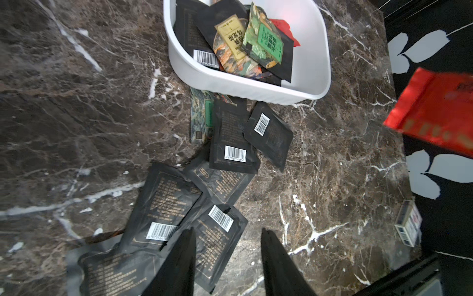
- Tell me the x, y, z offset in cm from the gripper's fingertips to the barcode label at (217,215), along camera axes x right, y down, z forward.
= (-1.9, 3.5, 11.8)
